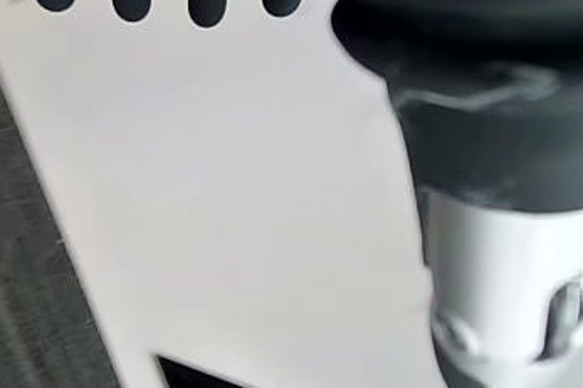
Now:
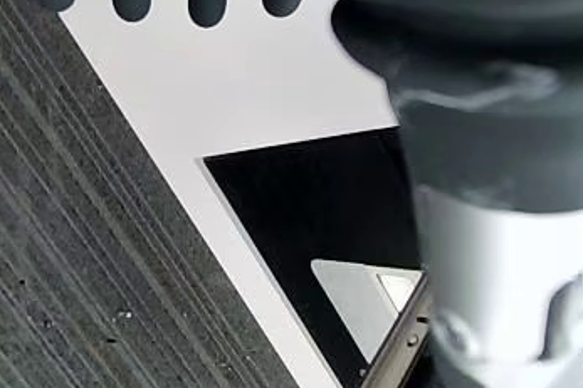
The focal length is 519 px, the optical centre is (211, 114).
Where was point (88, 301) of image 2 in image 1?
out of view
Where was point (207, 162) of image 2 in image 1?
[162, 363]
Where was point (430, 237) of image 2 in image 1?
on the gripper
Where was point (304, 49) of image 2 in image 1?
[282, 311]
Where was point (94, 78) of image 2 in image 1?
[54, 232]
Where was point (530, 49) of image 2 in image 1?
on the gripper
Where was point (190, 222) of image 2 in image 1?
out of view
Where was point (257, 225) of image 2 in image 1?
out of view
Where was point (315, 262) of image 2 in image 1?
out of view
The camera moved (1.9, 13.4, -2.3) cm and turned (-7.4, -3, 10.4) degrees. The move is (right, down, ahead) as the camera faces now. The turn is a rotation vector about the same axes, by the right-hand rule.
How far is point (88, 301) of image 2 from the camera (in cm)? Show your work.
Match in image 1: out of view, so can't triangulate
Depth ≈ 62.6 cm
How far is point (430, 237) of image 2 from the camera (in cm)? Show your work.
Match in image 1: it moves with the camera, so can't triangulate
Depth ≈ 7.9 cm
